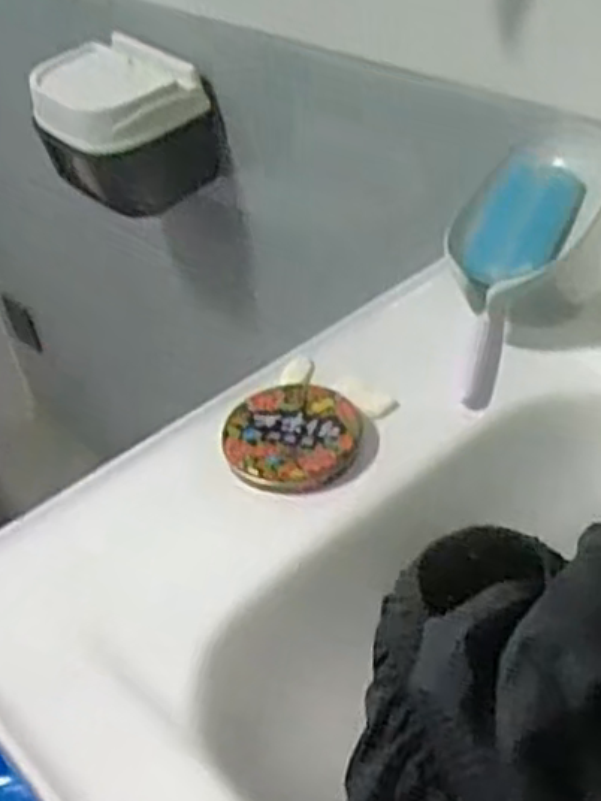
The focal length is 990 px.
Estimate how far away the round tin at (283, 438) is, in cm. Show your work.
Edges: (220, 438), (361, 438)
Physical size ≈ 7.4 cm
Size in pixels = 361 - 220 = 141 px
Distance from the camera = focal length × physical size / size in pixels = 990 × 7.4 / 141 = 52.0 cm
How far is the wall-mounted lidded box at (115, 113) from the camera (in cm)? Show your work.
Edges: (33, 124), (223, 124)
Physical size ≈ 18.2 cm
Size in pixels = 223 - 33 = 190 px
Distance from the camera = focal length × physical size / size in pixels = 990 × 18.2 / 190 = 94.8 cm
